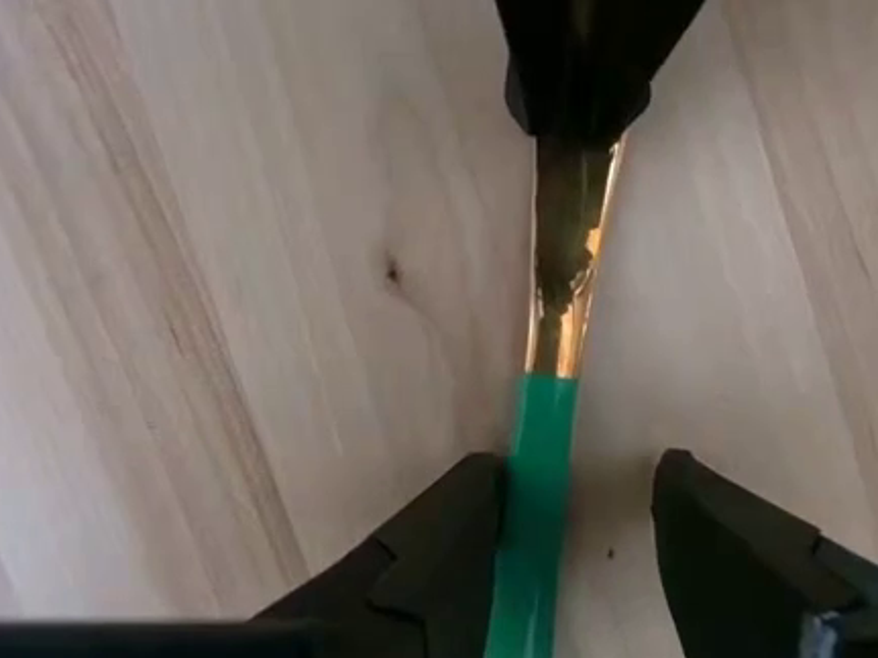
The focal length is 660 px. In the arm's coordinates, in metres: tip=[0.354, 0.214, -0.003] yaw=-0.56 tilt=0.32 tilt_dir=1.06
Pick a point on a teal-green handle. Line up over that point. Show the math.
Teal-green handle: at (530, 532)
Going straight down, the gripper lands at: (581, 476)
Gap right in the image ≈ -0.009 m
Gap up in the image ≈ -0.008 m
Image right, in the arm's axes = (cos(yaw), sin(yaw)) = (cos(-0.56), sin(-0.56)) = (0.847, -0.531)
Image up, in the arm's axes = (-sin(yaw), cos(yaw)) = (0.531, 0.847)
Move = gap right × image right + gap up × image up = -0.009 × (0.847, -0.531) + (-0.008) × (0.531, 0.847) = (-0.012, -0.002) m
Target = tip + move = (0.354, 0.214) + (-0.012, -0.002) = (0.342, 0.212) m
Distance to move = √((-0.012)² + (-0.002)²) = 0.012 m
Lined up before moving (within 0.02 m)? 0.012 < 0.02, so yes
